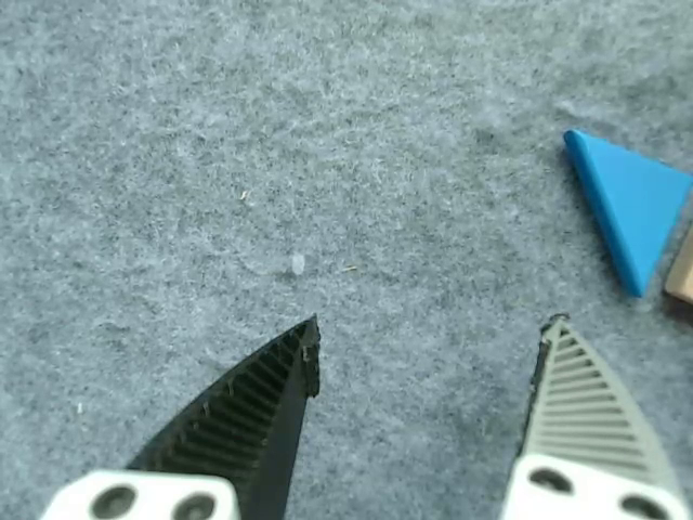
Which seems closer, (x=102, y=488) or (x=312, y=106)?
(x=102, y=488)

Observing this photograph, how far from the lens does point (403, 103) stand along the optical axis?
5.52 inches

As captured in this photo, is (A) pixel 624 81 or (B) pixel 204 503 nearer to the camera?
(B) pixel 204 503

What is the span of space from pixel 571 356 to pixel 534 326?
3.1 centimetres

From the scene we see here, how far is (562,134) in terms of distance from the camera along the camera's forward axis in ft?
0.448

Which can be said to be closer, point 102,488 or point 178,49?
point 102,488

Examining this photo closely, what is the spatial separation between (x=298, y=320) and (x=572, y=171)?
0.088 metres

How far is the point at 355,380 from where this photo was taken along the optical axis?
0.470 ft

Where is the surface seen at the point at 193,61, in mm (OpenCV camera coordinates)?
(-45, -59, 145)

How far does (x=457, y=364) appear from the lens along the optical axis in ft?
0.461

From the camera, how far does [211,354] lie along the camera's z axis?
0.147 meters

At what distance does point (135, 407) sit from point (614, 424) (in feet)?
0.422

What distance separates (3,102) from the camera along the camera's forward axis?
15.1 cm

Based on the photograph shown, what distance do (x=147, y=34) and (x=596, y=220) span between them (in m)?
0.141

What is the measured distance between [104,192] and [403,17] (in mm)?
102

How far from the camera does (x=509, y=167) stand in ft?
0.453

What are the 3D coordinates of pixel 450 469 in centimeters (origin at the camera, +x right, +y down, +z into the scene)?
(3.0, 6.0, 14.2)

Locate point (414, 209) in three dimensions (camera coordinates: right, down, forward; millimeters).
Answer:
(20, -15, 141)

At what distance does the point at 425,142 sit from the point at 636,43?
0.063 meters

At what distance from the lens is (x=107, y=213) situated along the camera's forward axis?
14.9 cm

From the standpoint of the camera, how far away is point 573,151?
0.430ft
